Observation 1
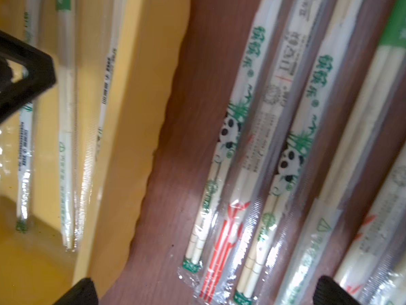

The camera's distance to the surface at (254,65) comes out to 122mm.
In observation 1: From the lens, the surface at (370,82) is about 106mm away.
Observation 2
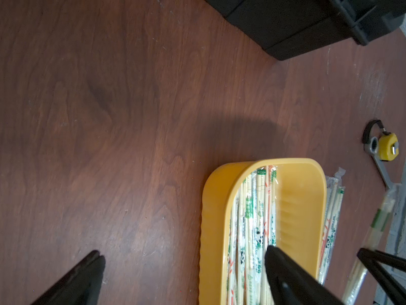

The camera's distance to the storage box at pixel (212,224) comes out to 184mm.
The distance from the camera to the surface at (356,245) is 456mm.
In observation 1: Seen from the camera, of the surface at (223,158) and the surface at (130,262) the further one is the surface at (130,262).
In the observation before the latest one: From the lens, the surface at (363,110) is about 109mm away.
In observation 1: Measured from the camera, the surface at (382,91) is 105mm away.
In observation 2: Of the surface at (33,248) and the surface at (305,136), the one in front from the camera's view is the surface at (33,248).
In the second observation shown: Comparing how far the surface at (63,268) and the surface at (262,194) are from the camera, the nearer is the surface at (63,268).
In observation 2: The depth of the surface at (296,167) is 240mm.
